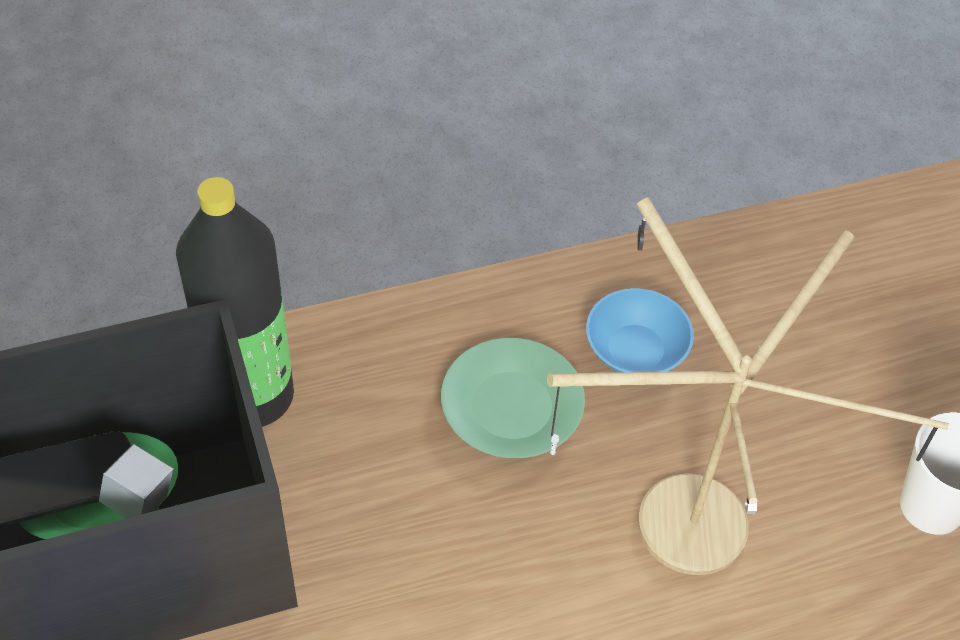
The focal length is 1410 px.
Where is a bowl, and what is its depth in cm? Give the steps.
Location: (639, 331)
Edges: (586, 330), (692, 330)
Size in the image = 692 - 586 = 106 px
Physical size: about 11.1 cm
Depth = focal length * physical size / size in the image = 1410 * 11.1 / 106 = 147.7 cm
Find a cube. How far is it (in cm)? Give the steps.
Location: (135, 483)
Edges: (118, 512), (153, 456)
Size in the image = sqrt((153 - 118)^2 + (512 - 456)^2) = 66 px
Physical size: about 5.4 cm
Depth = focal length * physical size / size in the image = 1410 * 5.4 / 66 = 115.4 cm
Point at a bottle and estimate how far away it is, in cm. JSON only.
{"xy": [248, 285], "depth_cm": 124.0}
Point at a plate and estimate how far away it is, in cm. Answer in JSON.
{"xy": [510, 398], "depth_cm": 144.6}
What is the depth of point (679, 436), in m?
1.431
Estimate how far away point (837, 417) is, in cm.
145.1
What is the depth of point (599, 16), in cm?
276.1
